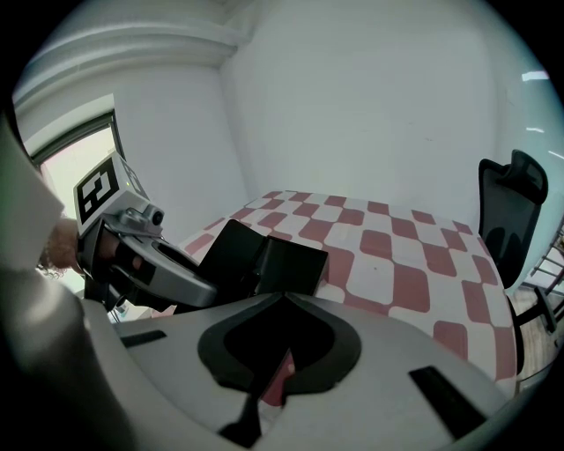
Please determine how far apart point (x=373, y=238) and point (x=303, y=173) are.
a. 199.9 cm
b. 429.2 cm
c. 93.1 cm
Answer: c
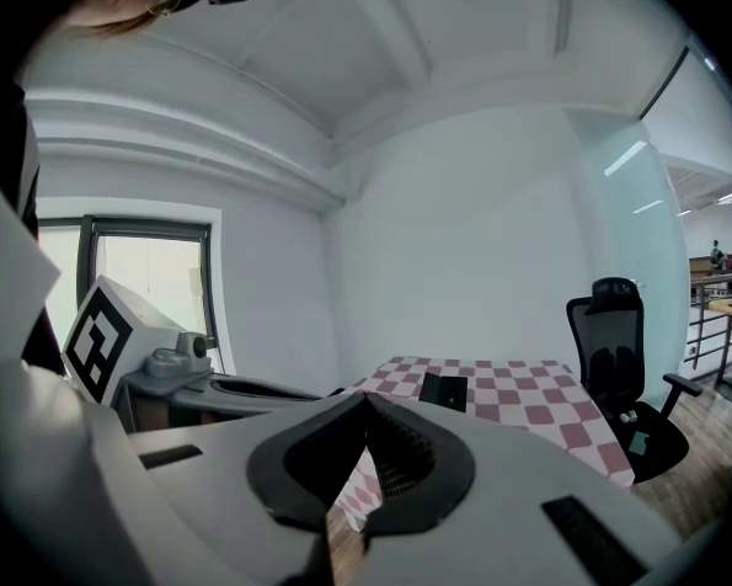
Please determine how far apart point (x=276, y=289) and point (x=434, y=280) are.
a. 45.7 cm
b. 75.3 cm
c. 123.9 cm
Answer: c
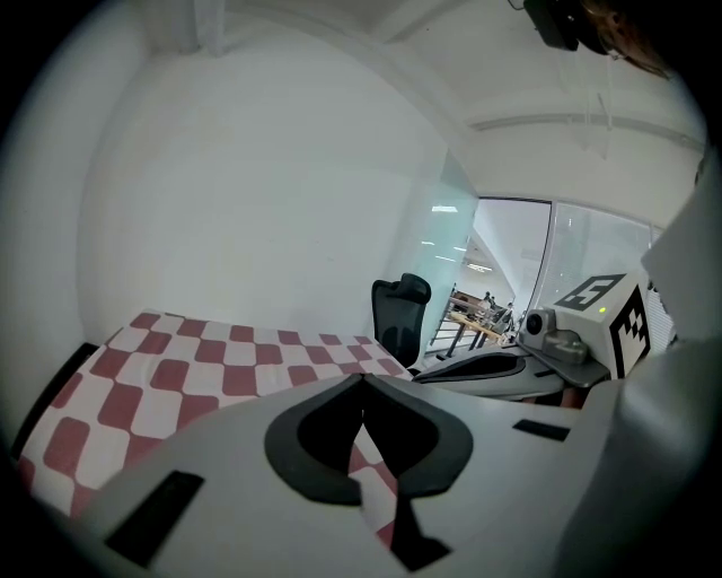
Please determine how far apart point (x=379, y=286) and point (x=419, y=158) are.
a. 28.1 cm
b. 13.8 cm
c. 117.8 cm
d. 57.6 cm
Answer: c
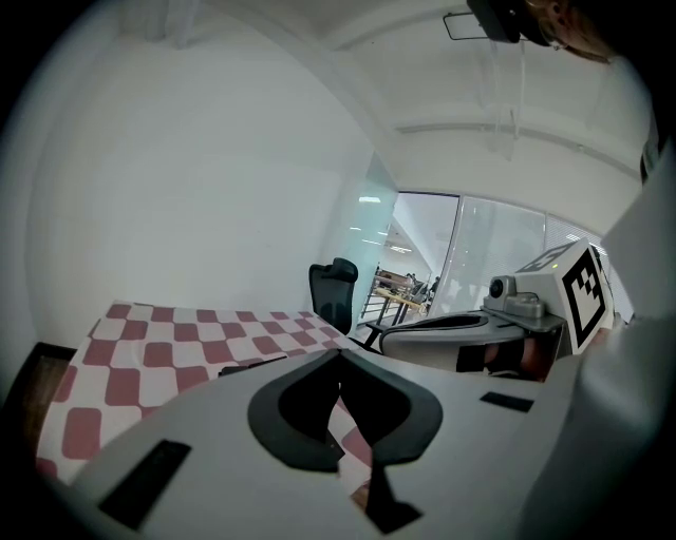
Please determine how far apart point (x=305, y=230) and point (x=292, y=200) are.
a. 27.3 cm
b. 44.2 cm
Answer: a
